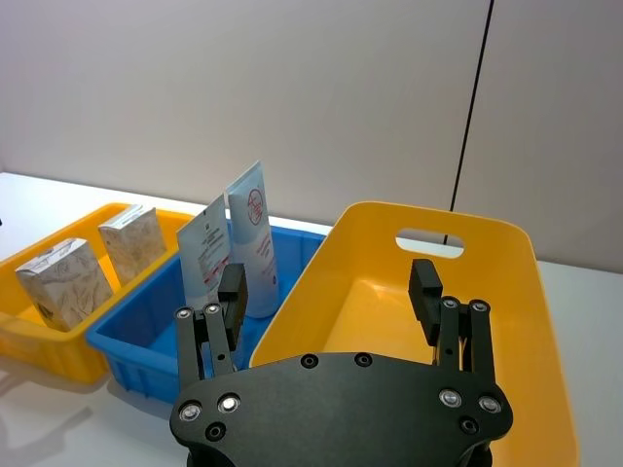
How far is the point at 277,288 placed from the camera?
463mm

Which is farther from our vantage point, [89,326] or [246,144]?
[246,144]

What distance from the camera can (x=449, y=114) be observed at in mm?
519

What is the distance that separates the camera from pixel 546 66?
45.4cm

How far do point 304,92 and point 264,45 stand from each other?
0.281ft

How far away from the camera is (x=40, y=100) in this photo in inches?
28.34

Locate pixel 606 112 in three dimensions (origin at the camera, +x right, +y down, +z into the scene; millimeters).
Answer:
(357, -146, 461)

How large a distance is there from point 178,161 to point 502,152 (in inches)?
21.10

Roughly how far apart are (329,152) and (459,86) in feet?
0.68

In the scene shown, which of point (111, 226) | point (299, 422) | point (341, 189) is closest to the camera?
point (299, 422)

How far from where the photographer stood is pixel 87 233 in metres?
0.49

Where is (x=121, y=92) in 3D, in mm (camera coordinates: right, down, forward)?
(-332, -241, 655)

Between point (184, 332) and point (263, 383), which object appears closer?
point (263, 383)

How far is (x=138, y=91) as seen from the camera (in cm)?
64.3

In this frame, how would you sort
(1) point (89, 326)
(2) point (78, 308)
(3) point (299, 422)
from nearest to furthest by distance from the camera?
1. (3) point (299, 422)
2. (1) point (89, 326)
3. (2) point (78, 308)

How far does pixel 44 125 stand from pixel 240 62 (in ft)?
1.52

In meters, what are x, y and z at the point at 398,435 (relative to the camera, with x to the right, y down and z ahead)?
(0.023, 0.054, 0.101)

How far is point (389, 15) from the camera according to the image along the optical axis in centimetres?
47.4

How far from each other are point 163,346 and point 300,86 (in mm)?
396

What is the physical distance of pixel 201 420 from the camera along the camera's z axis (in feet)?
0.35

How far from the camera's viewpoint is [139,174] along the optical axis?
740mm

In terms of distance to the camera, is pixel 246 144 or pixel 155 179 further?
pixel 155 179

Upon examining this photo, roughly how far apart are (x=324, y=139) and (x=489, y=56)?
247 mm
